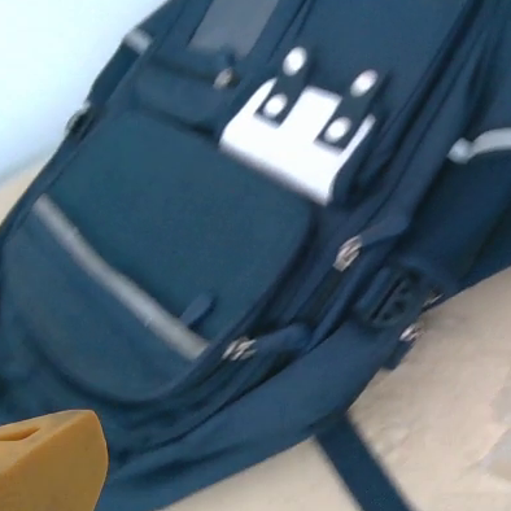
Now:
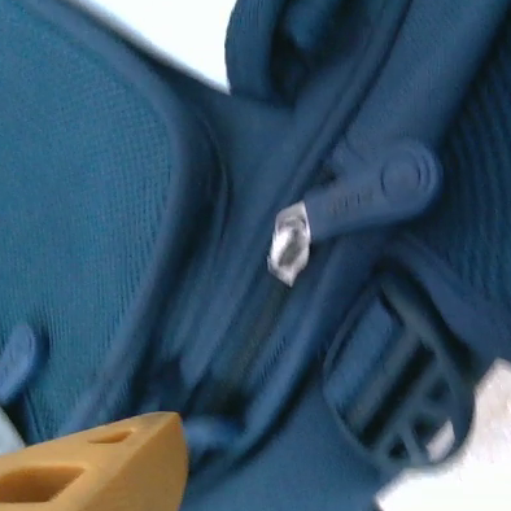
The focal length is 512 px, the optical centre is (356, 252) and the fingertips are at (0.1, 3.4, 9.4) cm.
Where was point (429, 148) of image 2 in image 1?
[407, 215]
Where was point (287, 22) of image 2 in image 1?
[356, 179]
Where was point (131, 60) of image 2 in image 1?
[284, 193]
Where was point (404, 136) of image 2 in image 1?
[398, 212]
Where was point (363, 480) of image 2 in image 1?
[370, 340]
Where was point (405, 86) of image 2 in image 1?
[399, 199]
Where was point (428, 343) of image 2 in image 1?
[402, 274]
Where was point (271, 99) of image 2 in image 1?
[345, 207]
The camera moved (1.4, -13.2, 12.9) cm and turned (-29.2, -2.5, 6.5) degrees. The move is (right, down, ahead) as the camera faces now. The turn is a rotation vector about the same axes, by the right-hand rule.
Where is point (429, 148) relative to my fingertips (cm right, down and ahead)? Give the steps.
Match in image 1: (407, 215)
Lens distortion: small
Without the rotation = (407, 215) rotated by (29.2, 2.5, -6.5) degrees = (420, -94)
Disparity in y = -94 - 148 = -242 px
Pixels from centre = -94 - 252 = -346 px
Depth = (focal length × move down - pixels from centre × move ahead) / disparity = (512 × (-13.2) - (-346) × 12.9) / (-242) = (-6758.4 - (-4463.4)) / (-242) = -2295 / (-242) = 9.5 cm
Right of the camera = (x - centre x) × depth / focal length = (429 - 356) × 9.5 / 512 = 1.4 cm
Down from the camera = (y - centre y) × depth / focal length = (148 - 252) × 9.5 / 512 = -1.9 cm
From the fingertips = (right, down, depth) - fingertips = (1.4, -1.9, 9.5) - (0.1, 3.4, 9.4) = (1.3, -5.3, 0.1) cm
Between the fingers? no
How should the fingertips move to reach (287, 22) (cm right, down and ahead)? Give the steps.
Match in image 1: (356, 179)
Lens distortion: small
Without the rotation = (356, 179) rotated by (29.2, 2.5, -6.5) degrees = (354, -139)
Disparity in y = -139 - 22 = -161 px
Pixels from centre = -139 - 252 = -391 px
Depth = (focal length × move down - pixels from centre × move ahead) / disparity = (512 × (-13.2) - (-391) × 12.9) / (-161) = (-6758.4 - (-5043.9)) / (-161) = -1714.5 / (-161) = 10.6 cm
Right of the camera = (x - centre x) × depth / focal length = (287 - 356) × 10.6 / 512 = -1.4 cm
Down from the camera = (y - centre y) × depth / focal length = (22 - 252) × 10.6 / 512 = -4.8 cm
From the fingertips = (right, down, depth) - fingertips = (-1.4, -4.8, 10.6) - (0.1, 3.4, 9.4) = (-1.5, -8.2, 1.2) cm
Between the fingers? no
